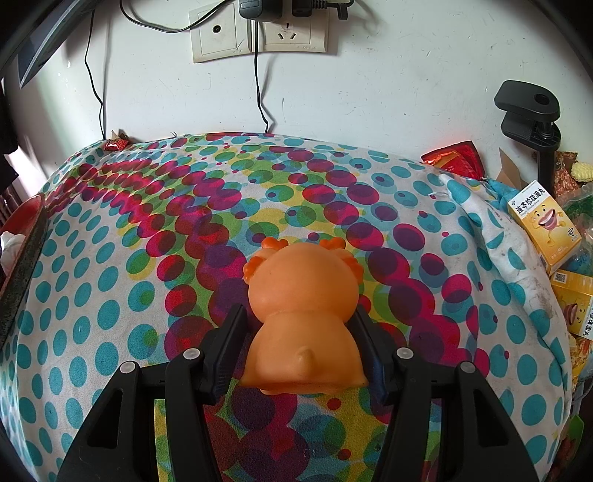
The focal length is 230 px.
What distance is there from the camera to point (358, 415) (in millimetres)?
89

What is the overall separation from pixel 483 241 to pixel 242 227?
0.212 m

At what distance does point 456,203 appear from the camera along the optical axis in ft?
0.597

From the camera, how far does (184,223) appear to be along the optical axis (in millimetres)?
174

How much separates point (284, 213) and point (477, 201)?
0.164m

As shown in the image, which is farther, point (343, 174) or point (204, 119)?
point (204, 119)

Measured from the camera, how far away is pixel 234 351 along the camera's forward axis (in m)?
0.087

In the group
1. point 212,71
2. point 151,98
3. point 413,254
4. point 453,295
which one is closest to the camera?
point 453,295

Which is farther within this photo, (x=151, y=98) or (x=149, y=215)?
(x=151, y=98)

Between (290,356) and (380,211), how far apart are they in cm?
14.8

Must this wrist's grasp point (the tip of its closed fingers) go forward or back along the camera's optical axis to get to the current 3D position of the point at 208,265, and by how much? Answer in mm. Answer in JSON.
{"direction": "forward", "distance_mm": 19}

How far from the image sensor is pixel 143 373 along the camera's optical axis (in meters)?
0.063

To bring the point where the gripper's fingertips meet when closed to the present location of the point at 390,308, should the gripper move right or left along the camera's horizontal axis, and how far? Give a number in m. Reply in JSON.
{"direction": "right", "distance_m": 0.056}

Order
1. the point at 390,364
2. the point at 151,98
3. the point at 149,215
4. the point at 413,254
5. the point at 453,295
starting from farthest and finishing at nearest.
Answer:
the point at 151,98
the point at 149,215
the point at 413,254
the point at 453,295
the point at 390,364

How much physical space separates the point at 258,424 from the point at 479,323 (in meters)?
0.151

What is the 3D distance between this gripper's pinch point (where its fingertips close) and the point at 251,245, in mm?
59

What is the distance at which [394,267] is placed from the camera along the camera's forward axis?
0.144m

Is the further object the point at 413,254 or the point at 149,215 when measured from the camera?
the point at 149,215

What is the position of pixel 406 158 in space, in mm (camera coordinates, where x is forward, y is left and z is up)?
(243, -138, 116)

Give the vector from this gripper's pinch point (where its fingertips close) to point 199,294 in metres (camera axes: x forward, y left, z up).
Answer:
(0.005, 0.062, 0.009)

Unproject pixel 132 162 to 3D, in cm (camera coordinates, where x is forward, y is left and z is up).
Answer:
(25.9, 24.7, 13.4)

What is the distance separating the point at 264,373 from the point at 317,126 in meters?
0.270

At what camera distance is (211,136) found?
276 millimetres

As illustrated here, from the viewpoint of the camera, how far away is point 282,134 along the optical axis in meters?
0.271

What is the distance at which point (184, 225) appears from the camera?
17.2 centimetres

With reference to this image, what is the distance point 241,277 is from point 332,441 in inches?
4.35

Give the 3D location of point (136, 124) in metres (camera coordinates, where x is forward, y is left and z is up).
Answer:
(0.284, 0.285, 0.227)
